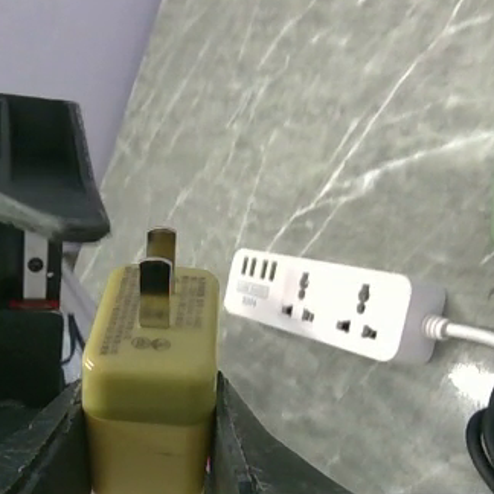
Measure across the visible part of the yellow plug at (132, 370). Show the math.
True size ~ 2.6 cm
Opposite edges: (82, 369), (215, 374)
Apparent size = sqrt((215 - 82)**2 + (374 - 369)**2) = 133 px
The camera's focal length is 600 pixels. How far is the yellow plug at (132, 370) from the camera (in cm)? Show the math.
Depth = focal length * true size / apparent size = 600 * 2.6 / 133 = 11.7 cm
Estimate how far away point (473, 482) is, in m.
0.308
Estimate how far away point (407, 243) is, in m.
0.357
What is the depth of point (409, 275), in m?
0.354
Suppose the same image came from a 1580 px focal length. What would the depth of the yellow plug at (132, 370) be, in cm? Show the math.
Depth = focal length * true size / apparent size = 1580 * 2.6 / 133 = 30.9 cm
